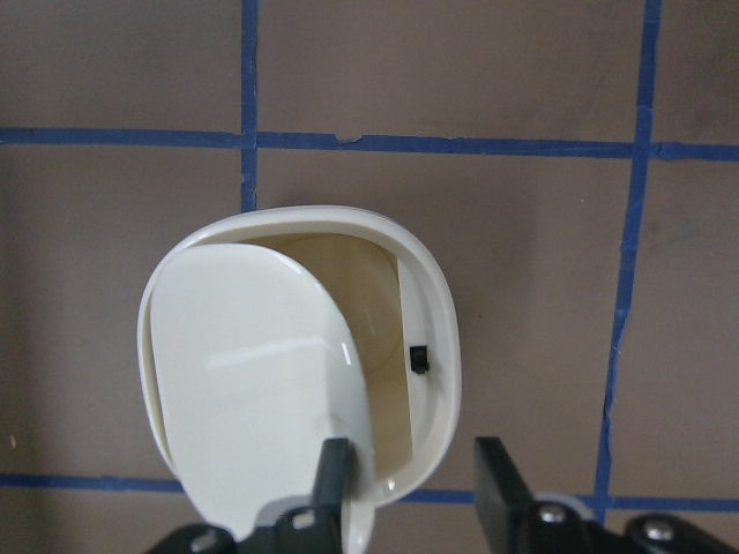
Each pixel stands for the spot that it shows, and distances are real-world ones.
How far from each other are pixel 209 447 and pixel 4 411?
0.247m

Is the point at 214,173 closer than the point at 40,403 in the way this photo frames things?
Yes

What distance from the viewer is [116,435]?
14.45 inches

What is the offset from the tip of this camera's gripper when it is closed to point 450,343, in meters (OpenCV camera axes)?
(0.020, -0.031, 0.056)

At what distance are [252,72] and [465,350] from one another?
0.220 meters

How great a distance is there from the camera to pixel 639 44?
12.61 inches

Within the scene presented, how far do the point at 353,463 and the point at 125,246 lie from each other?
0.246 m

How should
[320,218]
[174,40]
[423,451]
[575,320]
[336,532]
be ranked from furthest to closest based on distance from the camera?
[575,320], [174,40], [423,451], [320,218], [336,532]

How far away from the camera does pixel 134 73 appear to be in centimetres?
32.7

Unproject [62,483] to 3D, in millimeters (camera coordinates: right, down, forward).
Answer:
(-216, 144, 374)

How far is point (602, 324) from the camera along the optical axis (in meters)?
0.348

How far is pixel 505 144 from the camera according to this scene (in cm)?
33.1

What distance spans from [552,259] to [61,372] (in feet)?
1.092

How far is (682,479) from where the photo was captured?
0.365 metres

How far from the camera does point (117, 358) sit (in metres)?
0.358

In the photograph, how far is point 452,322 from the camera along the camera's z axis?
216 millimetres

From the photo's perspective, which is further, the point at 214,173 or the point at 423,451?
the point at 214,173

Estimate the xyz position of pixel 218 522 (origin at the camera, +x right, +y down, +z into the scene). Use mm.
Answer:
(-61, 98, 215)

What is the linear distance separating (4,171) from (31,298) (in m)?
0.083

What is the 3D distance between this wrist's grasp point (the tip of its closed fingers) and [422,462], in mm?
67

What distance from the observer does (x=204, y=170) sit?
13.25 inches

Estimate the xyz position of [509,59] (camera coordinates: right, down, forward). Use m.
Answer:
(0.083, -0.131, 0.323)

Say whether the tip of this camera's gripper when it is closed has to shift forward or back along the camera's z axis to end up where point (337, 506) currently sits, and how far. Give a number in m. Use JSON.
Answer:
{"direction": "back", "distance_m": 0.039}

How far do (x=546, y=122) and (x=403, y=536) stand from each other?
0.292m

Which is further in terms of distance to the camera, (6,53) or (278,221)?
(6,53)

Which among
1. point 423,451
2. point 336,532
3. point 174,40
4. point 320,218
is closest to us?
point 336,532

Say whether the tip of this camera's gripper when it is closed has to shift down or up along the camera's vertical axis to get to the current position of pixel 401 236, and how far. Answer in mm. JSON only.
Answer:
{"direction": "up", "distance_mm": 73}
